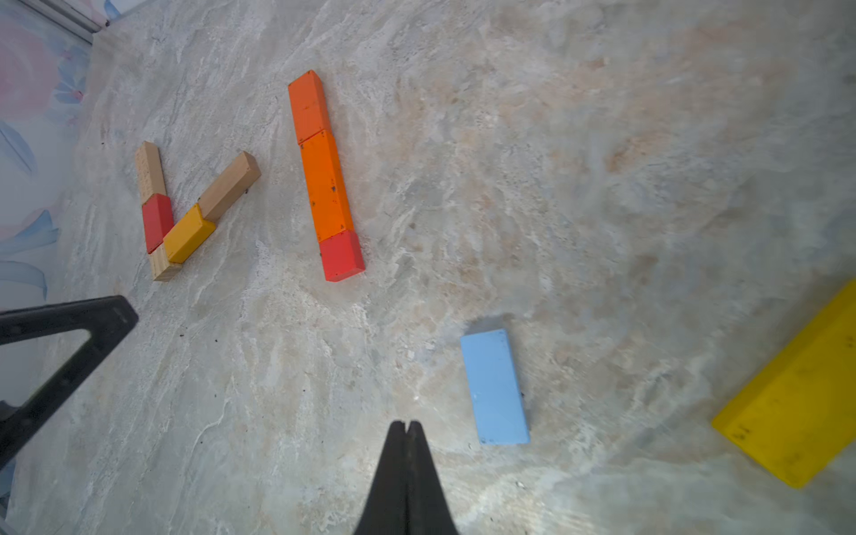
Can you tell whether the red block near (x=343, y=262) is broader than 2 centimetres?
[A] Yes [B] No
[A]
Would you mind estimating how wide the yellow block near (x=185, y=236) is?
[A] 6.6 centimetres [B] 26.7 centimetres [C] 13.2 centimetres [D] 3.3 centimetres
[D]
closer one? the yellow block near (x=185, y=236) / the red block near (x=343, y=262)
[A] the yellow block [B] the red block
[B]
